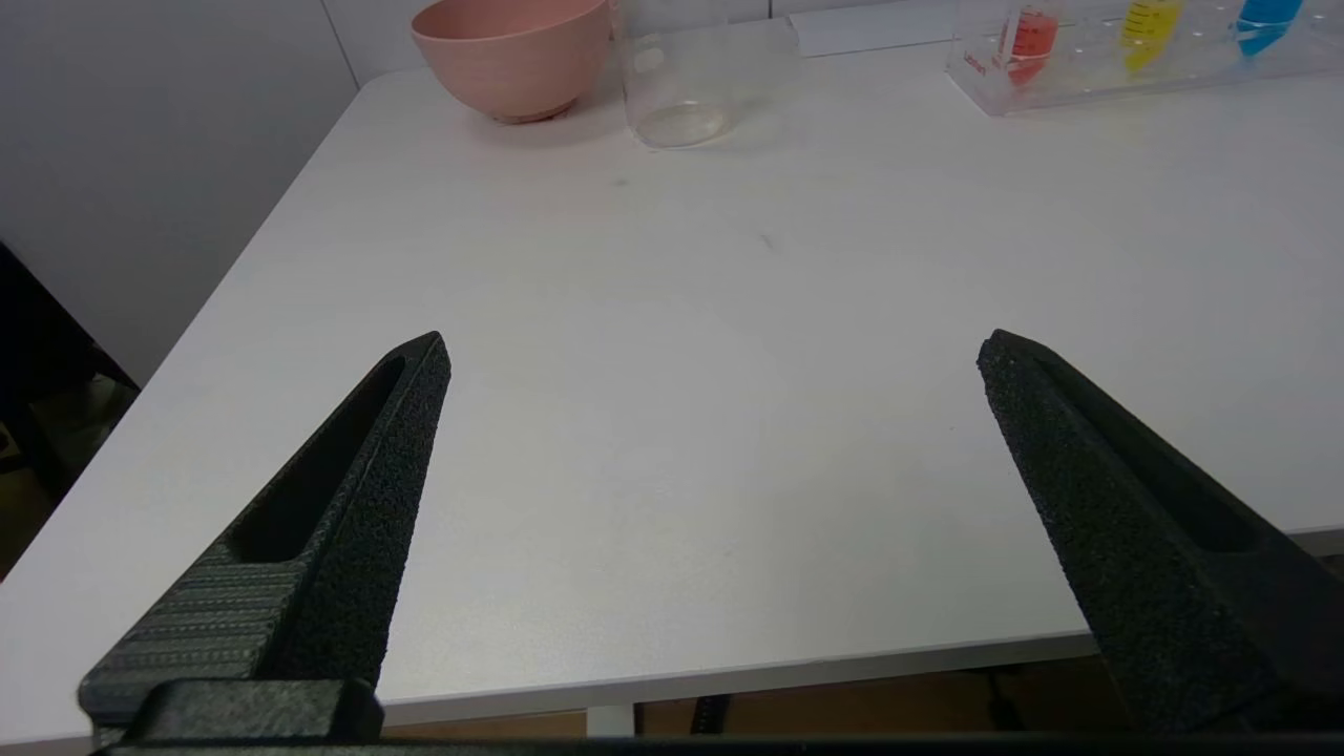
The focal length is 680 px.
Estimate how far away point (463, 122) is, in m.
0.514
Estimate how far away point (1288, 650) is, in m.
0.062
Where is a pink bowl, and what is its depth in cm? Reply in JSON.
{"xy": [516, 50], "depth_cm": 44.7}
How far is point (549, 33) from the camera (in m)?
0.445
